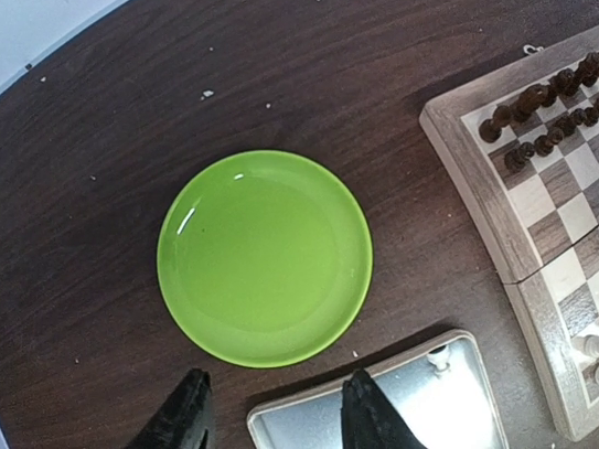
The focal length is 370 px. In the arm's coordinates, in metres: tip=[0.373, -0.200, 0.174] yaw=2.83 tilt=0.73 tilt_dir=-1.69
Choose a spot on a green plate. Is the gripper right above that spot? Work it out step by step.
Green plate: pixel (265, 244)
Where the gripper would land: (314, 338)
Error right in the picture ~ -0.035 m
Error up in the picture ~ 0.065 m
Picture right, in the arm's axes = (cos(yaw), sin(yaw)) = (cos(2.83), sin(2.83)) = (-0.952, 0.307)
Picture up, in the arm's axes = (-sin(yaw), cos(yaw)) = (-0.307, -0.952)
Move = error right * picture right + error up * picture up = -0.035 * (-0.952, 0.307) + 0.065 * (-0.307, -0.952) = (0.013, -0.073) m
Target = tip + move = (0.373, -0.200) + (0.013, -0.073) = (0.386, -0.273) m
Distance to move = sqrt(0.013**2 + (-0.073)**2) = 0.074 m
Lined up (within 0.02 m)? 0.074 >= 0.02, so no
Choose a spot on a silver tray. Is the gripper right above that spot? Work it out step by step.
Silver tray: pixel (446, 404)
Where the gripper would land: (314, 338)
Error right in the picture ~ 0.093 m
Error up in the picture ~ -0.055 m
Picture right, in the arm's axes = (cos(yaw), sin(yaw)) = (cos(2.83), sin(2.83)) = (-0.952, 0.307)
Picture up, in the arm's axes = (-sin(yaw), cos(yaw)) = (-0.307, -0.952)
Move = error right * picture right + error up * picture up = 0.093 * (-0.952, 0.307) + (-0.055) * (-0.307, -0.952) = (-0.072, 0.081) m
Target = tip + move = (0.373, -0.200) + (-0.072, 0.081) = (0.301, -0.119) m
Distance to move = sqrt((-0.072)**2 + 0.081**2) = 0.108 m
Lined up (within 0.02 m)? 0.108 >= 0.02, so no
